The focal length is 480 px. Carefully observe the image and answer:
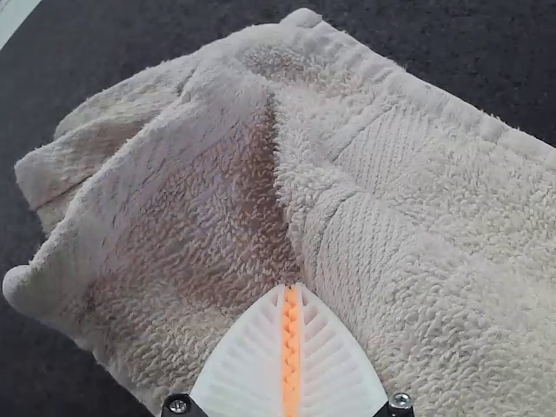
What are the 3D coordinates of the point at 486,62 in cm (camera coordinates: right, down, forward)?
(6.8, -5.3, 14.0)

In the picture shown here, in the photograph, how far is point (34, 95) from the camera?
27.0 cm

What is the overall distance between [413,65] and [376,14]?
3.1cm

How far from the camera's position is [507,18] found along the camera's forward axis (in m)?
0.14

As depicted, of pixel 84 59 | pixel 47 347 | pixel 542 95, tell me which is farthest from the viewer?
pixel 84 59

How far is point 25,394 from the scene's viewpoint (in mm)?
175

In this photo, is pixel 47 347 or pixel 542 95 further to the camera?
pixel 47 347

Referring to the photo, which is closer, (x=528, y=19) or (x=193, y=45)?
(x=528, y=19)

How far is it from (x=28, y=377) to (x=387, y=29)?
0.697 ft

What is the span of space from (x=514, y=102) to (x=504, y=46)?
2.5 cm

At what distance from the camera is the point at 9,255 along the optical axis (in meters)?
0.21

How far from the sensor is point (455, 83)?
0.14 meters

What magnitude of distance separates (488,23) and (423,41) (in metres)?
0.03

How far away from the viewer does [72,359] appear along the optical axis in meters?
0.17

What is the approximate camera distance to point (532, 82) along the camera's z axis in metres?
0.13

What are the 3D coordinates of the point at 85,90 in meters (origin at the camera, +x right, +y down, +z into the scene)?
(-0.112, -0.072, 0.239)

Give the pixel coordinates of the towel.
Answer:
(191,208)

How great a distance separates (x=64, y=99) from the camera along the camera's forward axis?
9.72 inches
